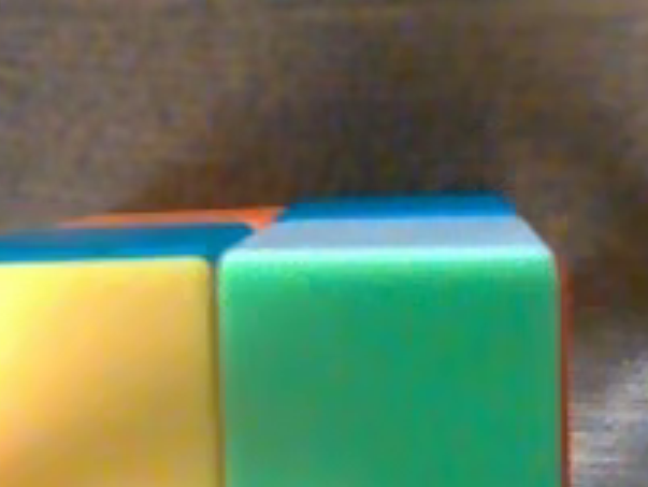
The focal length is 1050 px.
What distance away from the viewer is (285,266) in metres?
0.076

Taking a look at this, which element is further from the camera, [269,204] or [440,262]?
[269,204]

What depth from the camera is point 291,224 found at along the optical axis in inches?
4.11

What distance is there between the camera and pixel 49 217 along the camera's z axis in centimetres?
12.8

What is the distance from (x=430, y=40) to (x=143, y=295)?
57 millimetres

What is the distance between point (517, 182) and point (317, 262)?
5.2 cm

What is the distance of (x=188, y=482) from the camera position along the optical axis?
0.078 meters

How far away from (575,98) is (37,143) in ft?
0.210

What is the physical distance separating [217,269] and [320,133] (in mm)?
49

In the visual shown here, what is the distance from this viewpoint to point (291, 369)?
77mm

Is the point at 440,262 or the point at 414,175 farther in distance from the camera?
the point at 414,175

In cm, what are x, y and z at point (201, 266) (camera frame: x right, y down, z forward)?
(-0.9, 0.1, 7.7)

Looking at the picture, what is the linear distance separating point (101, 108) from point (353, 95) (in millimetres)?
30

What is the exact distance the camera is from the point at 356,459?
77 millimetres

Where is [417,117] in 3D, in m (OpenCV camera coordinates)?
(0.011, -0.015, 0.122)

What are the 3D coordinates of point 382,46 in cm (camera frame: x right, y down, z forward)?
(0.7, -2.3, 12.1)

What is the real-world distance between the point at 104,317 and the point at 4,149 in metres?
0.057

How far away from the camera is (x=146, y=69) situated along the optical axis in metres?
0.125

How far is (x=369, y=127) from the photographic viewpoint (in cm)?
12.3

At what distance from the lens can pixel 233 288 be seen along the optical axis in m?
0.077
